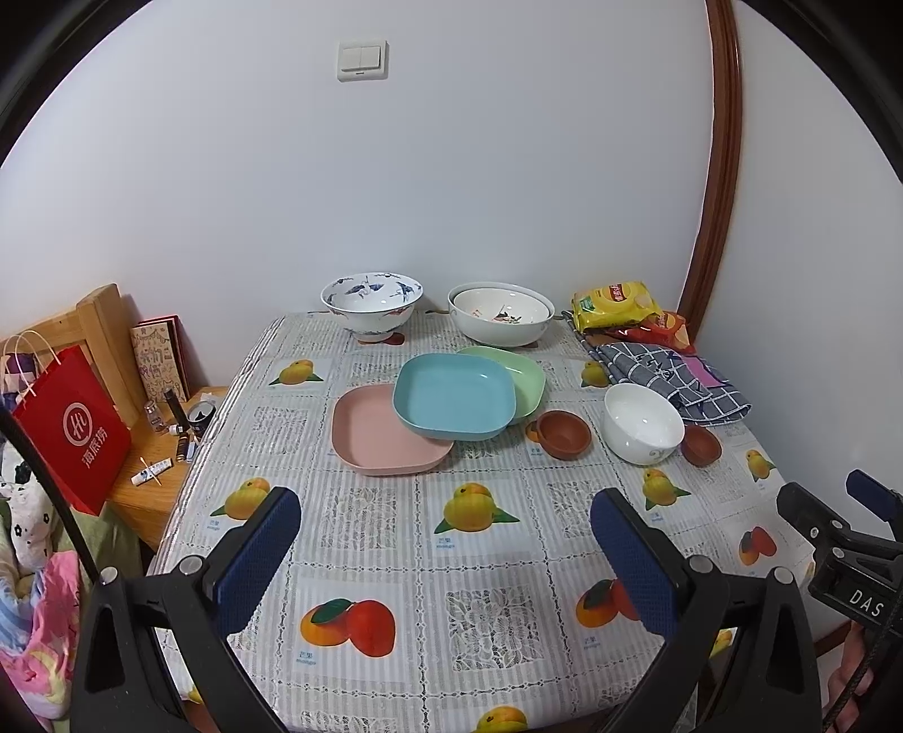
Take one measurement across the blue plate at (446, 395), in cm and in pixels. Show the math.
Physical size ≈ 14.1 cm
Edges: (393, 393), (515, 399)
Apparent size = sqrt((515 - 393)^2 + (399 - 393)^2) = 122 px
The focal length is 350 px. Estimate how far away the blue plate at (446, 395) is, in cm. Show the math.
Distance = focal length * physical size / apparent size = 350 * 14.1 / 122 = 40.5 cm
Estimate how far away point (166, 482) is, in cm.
49.3
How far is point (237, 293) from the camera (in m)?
0.630
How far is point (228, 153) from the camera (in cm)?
45.2
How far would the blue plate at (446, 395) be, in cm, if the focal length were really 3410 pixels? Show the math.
Distance = focal length * physical size / apparent size = 3410 * 14.1 / 122 = 394.1 cm
